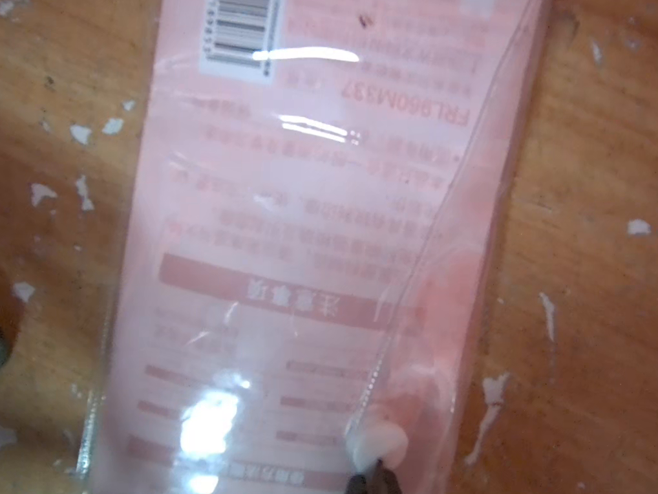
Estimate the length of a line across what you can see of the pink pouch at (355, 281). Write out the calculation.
True span ≈ 8.3 cm
Edges: (126, 243), (479, 302)
Apparent span = √((479 - 126)² + (302 - 243)²) = 358 px
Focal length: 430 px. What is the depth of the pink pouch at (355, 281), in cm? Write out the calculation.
Depth = focal length × true span / apparent span = 430 × 8.3 / 358 = 10.0 cm
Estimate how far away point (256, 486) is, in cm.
10.3
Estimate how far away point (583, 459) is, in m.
0.098
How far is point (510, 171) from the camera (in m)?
0.096
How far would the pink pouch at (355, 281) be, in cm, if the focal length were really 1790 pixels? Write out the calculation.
Depth = focal length × true span / apparent span = 1790 × 8.3 / 358 = 41.5 cm
